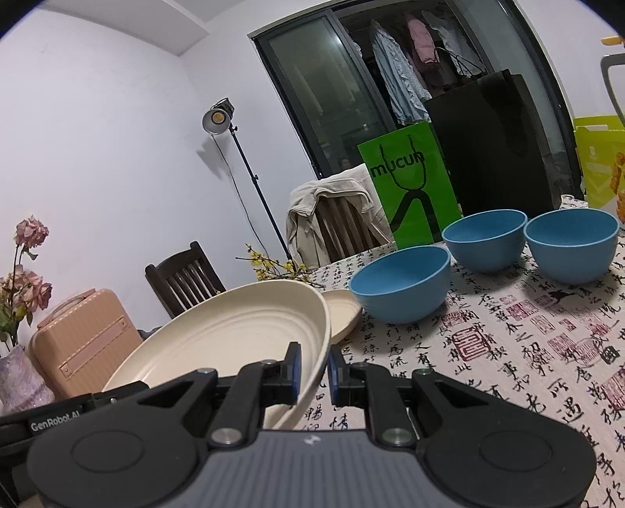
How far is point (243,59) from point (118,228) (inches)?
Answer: 67.4 inches
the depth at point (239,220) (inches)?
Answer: 79.0 inches
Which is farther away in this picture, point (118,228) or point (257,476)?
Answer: point (118,228)
